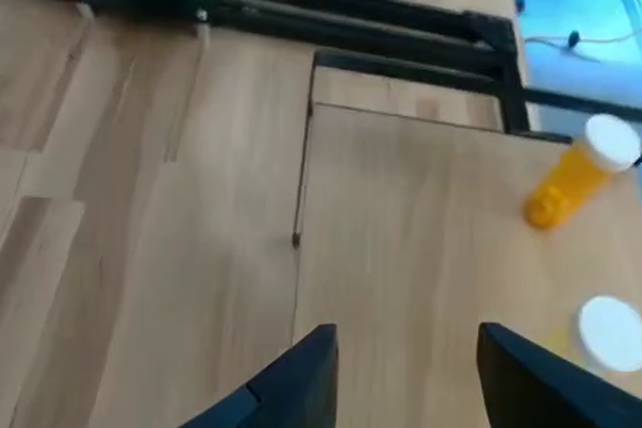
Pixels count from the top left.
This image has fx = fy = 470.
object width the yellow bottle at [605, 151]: 2.3 cm
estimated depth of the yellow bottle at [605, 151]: 19.9 cm
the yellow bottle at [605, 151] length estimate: 6.4 cm
